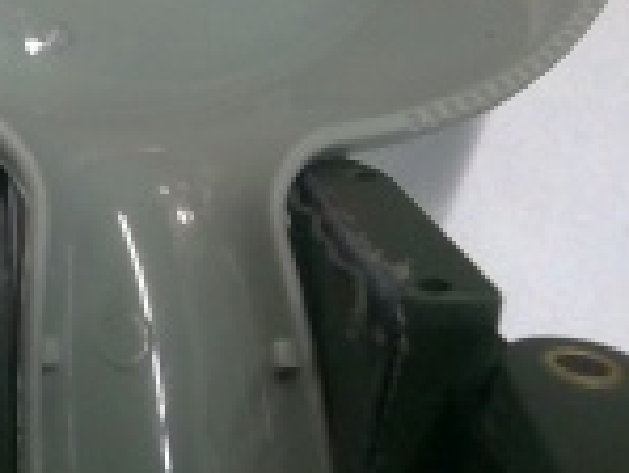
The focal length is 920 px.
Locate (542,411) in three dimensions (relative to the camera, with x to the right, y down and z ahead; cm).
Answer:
(1.8, 1.4, 7.9)

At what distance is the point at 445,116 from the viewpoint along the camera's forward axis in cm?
12.3

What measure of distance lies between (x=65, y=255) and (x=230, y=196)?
0.021m

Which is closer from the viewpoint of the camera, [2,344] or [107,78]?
[2,344]

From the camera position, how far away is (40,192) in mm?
95

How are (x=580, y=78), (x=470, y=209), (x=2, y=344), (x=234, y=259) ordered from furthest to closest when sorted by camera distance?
(x=580, y=78)
(x=470, y=209)
(x=234, y=259)
(x=2, y=344)

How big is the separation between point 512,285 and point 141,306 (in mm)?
91

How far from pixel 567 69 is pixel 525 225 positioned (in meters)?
0.035

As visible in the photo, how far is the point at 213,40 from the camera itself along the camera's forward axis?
0.478 feet

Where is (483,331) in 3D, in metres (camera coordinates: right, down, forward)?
(0.014, 0.009, 0.086)

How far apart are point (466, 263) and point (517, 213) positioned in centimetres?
8.7

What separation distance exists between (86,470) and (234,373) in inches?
0.73

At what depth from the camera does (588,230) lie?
0.601ft

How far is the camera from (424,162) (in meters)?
0.170

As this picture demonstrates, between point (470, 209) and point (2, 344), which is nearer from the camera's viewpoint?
point (2, 344)

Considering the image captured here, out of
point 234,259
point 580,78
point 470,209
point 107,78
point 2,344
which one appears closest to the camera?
point 2,344

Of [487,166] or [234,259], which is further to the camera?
[487,166]

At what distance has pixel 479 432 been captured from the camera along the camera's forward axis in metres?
0.086

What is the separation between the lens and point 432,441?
0.088 meters

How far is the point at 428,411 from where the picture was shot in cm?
8.7

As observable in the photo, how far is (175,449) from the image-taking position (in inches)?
3.52

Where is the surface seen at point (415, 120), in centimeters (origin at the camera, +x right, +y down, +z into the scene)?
(1.2, -1.4, 12.2)
